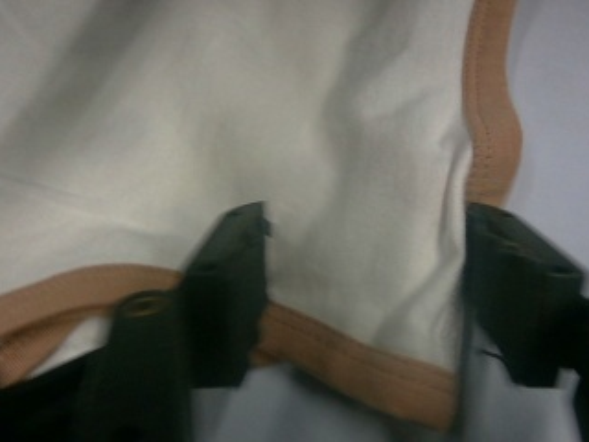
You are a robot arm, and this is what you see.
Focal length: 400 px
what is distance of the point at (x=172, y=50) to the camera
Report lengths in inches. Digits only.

5.4

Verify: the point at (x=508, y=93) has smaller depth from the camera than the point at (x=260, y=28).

yes

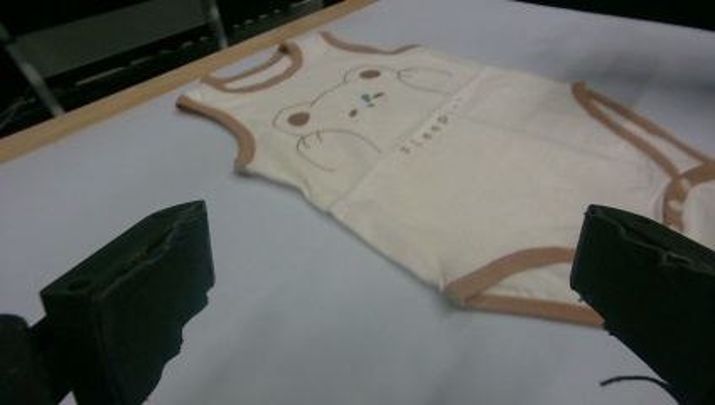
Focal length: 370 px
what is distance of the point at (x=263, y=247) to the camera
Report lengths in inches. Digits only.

9.2

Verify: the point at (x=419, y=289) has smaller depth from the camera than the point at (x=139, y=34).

yes

